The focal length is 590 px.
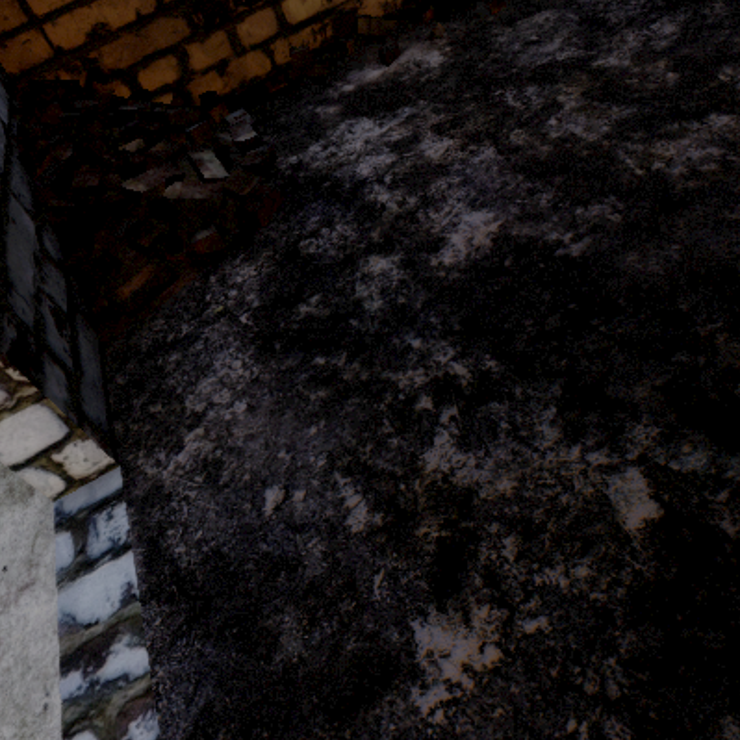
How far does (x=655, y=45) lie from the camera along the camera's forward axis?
11.3ft

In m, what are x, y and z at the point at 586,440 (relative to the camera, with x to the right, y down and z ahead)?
(0.70, 0.22, 1.98)

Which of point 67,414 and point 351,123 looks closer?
point 67,414

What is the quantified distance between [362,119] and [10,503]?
301 cm

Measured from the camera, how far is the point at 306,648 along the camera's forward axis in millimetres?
1795

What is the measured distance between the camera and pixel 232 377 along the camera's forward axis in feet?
8.56

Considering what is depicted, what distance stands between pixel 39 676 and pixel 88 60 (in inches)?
163

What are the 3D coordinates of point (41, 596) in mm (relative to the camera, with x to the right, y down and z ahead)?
(-1200, 817, 2162)

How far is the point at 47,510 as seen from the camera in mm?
2417

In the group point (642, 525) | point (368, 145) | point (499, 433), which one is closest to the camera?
point (642, 525)

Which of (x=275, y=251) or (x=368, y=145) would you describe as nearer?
(x=275, y=251)

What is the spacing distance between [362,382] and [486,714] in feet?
3.93

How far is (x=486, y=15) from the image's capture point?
4.39 m

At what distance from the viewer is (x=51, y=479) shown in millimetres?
2342

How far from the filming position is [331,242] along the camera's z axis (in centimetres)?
306

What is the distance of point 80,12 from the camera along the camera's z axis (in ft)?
13.1

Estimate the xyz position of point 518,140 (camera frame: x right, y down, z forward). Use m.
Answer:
(0.80, -1.26, 3.20)

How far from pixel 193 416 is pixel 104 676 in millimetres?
990

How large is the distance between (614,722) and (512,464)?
2.40 feet

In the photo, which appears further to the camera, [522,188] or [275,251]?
[275,251]

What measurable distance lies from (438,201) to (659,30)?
6.19ft

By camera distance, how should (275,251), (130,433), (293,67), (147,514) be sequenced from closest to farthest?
1. (147,514)
2. (130,433)
3. (275,251)
4. (293,67)

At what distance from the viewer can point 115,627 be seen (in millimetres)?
1995
